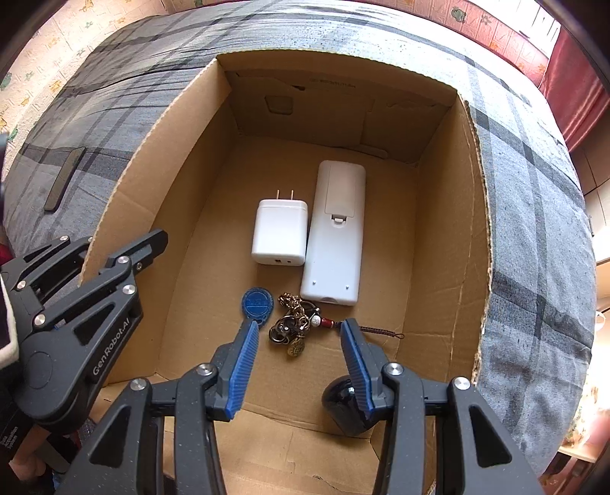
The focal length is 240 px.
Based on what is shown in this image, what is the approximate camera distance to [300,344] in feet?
0.591

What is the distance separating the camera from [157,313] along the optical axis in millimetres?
179

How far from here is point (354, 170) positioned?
0.667ft

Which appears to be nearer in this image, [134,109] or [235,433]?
[235,433]

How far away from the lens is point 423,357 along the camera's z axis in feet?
0.438

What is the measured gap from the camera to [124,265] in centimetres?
10.3

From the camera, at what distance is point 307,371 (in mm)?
181

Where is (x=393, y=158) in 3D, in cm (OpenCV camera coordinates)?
(10.2, -11.5, 22.5)

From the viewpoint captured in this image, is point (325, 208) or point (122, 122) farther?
point (122, 122)

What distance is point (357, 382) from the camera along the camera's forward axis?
7.7cm

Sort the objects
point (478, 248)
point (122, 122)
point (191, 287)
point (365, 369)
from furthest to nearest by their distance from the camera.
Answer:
point (122, 122) → point (191, 287) → point (478, 248) → point (365, 369)

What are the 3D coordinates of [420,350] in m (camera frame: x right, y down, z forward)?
(0.084, 0.061, 0.141)

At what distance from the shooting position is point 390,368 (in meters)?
0.074

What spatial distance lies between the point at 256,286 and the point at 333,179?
0.117 meters

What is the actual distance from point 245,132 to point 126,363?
0.266m

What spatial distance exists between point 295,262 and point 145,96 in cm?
47.4

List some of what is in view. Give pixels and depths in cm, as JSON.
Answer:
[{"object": "blue key fob", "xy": [258, 303], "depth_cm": 19.2}, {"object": "white remote", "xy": [335, 232], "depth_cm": 18.9}, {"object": "black tape roll", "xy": [339, 400], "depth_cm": 14.4}, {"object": "white charger", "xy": [280, 232], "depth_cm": 18.3}, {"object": "brass keychain", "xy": [293, 329], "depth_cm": 17.9}]

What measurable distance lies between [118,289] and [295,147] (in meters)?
0.218
